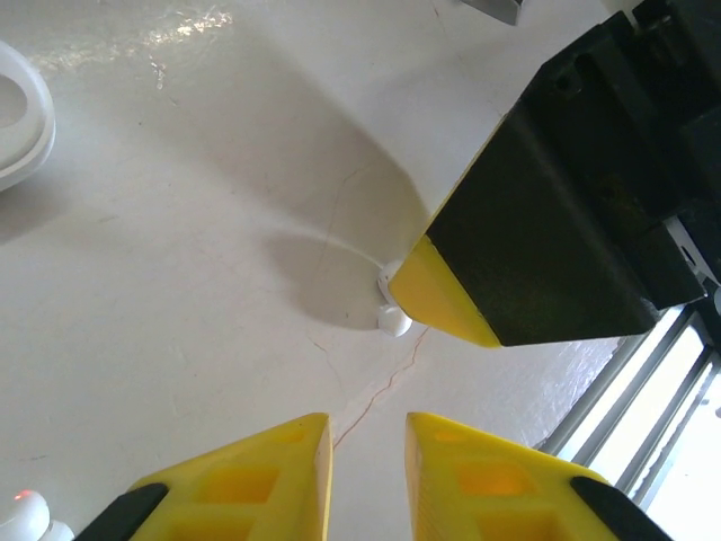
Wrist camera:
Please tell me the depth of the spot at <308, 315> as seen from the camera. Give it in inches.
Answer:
It's roughly 6.1in from the lens.
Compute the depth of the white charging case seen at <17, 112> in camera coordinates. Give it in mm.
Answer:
The depth is 107mm.
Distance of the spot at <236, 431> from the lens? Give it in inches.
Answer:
The depth is 5.4in.
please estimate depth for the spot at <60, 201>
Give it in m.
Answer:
Approximately 0.125m.
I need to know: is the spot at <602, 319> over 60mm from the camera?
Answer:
yep
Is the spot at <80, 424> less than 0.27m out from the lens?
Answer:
yep
